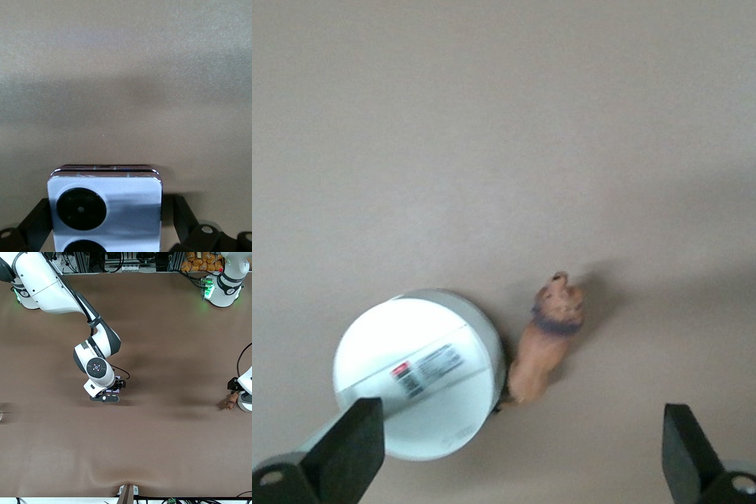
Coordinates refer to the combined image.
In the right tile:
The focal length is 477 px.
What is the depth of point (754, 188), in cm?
32.5
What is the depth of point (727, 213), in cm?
32.9
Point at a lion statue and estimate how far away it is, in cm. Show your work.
Position in the image: (546, 346)
Endpoints: (523, 332), (569, 350)
Size in pixels = √((569 − 523)² + (350 − 332)²) = 49 px
Physical size ≈ 3.1 cm
Depth = focal length × physical size ÷ size in pixels = 477 × 3.1 ÷ 49 = 30.2 cm
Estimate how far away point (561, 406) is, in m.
0.356
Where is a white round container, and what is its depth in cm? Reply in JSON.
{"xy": [417, 375], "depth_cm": 33.8}
